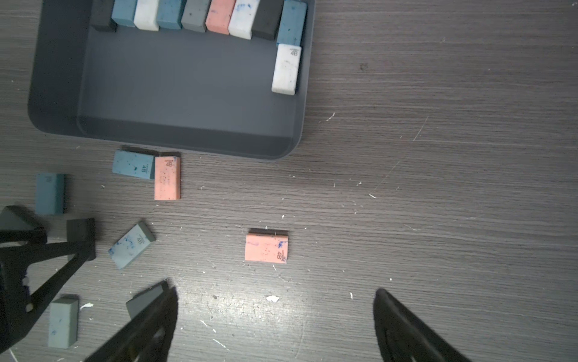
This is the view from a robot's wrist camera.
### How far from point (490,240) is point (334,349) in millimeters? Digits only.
184

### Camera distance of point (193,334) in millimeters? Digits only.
220

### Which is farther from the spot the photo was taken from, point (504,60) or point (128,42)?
point (128,42)

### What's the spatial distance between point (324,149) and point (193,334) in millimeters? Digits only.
234

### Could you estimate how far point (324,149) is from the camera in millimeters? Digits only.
216

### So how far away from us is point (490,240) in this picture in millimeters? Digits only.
199

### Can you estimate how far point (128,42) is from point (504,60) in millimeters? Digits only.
409

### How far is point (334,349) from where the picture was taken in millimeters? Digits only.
207

